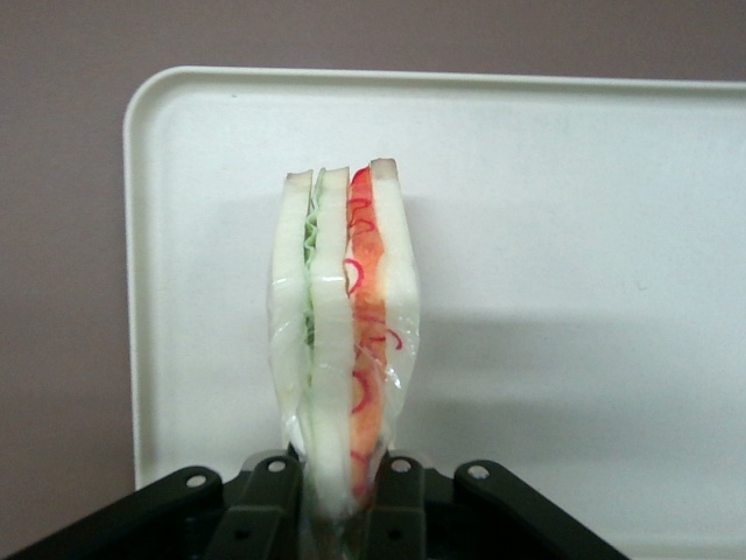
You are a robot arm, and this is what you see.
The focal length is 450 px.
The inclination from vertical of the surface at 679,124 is 90°.
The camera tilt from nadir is 5°.
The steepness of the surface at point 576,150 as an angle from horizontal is 1°.
